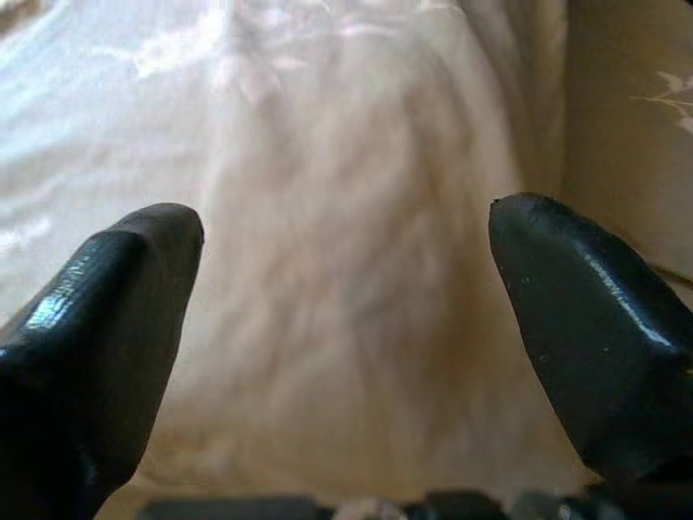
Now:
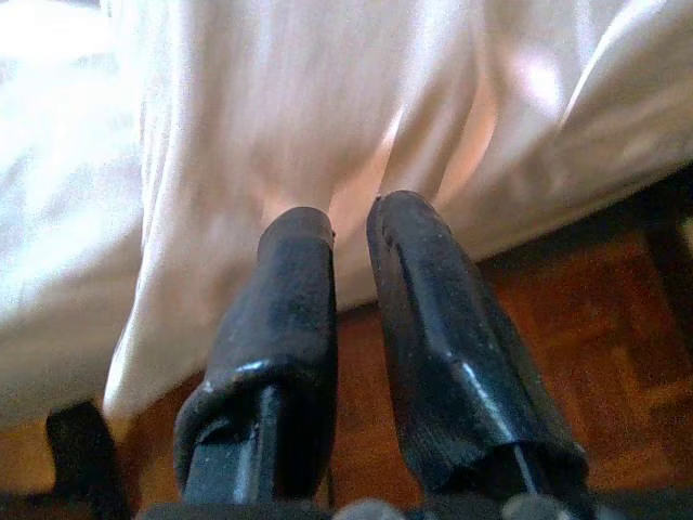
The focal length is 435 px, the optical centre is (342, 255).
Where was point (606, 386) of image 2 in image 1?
out of view
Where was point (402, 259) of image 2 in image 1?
on the gripper
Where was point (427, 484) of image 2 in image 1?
on the gripper
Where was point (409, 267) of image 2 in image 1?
on the gripper
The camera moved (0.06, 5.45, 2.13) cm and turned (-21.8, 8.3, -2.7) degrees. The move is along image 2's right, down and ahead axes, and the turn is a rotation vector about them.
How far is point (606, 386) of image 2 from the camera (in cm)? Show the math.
In image 1: out of view, so can't triangulate
Estimated depth ≈ 69.2 cm
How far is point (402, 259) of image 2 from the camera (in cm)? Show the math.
In image 1: it moves with the camera, so can't triangulate
Estimated depth ≈ 7.3 cm
